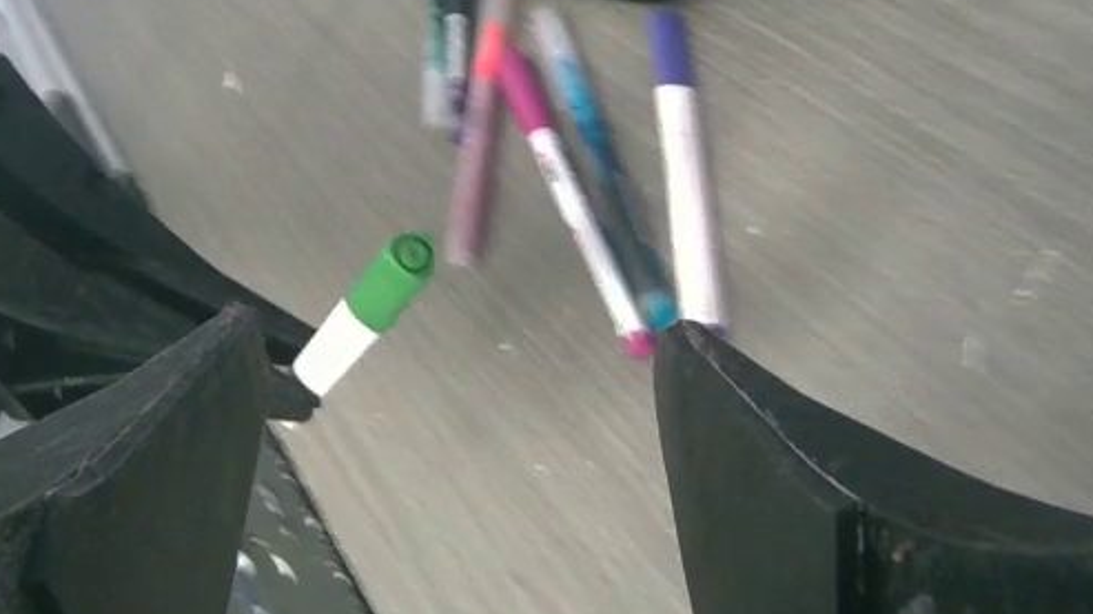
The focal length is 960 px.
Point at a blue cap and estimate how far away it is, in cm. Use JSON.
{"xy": [672, 69], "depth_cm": 34.3}
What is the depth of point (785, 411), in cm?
10.2
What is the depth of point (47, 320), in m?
0.221
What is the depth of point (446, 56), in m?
0.425
